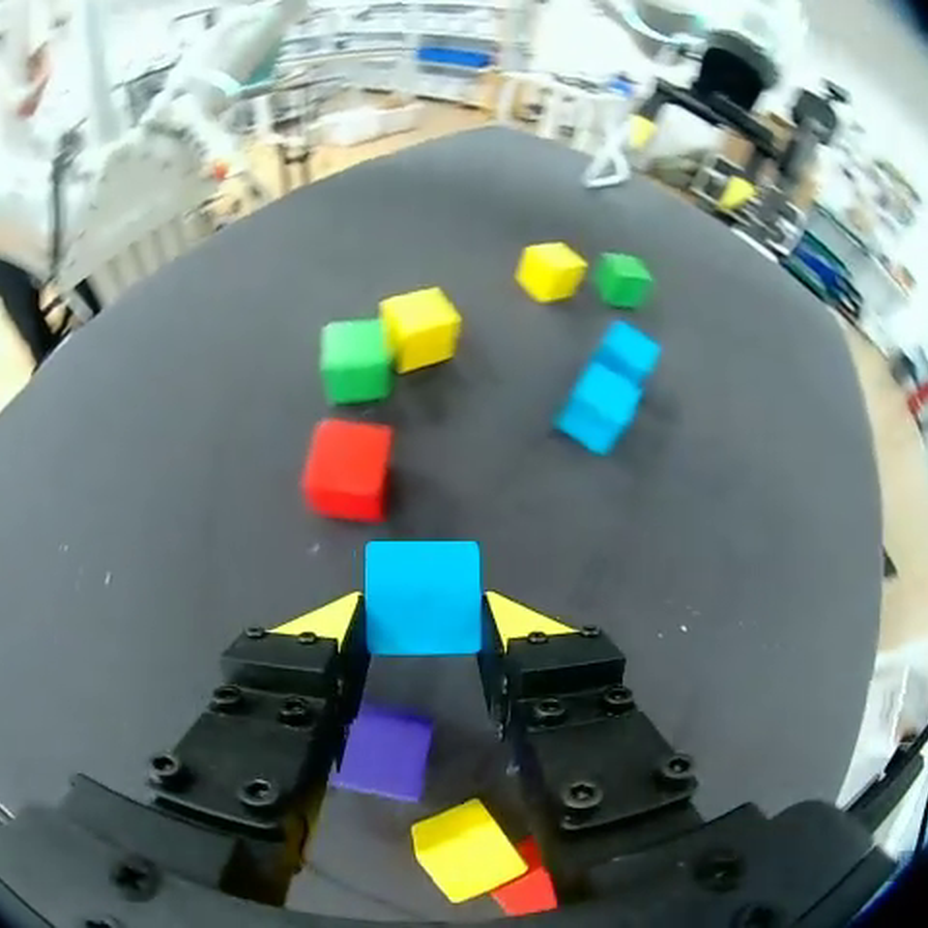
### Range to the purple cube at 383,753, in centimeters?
10.3 centimeters, roughly.

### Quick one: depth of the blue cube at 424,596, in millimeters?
98 millimeters, roughly.

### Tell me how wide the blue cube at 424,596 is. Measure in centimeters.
Maybe 3.0 centimeters.

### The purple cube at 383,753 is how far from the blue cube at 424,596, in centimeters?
Around 6.1 centimeters.

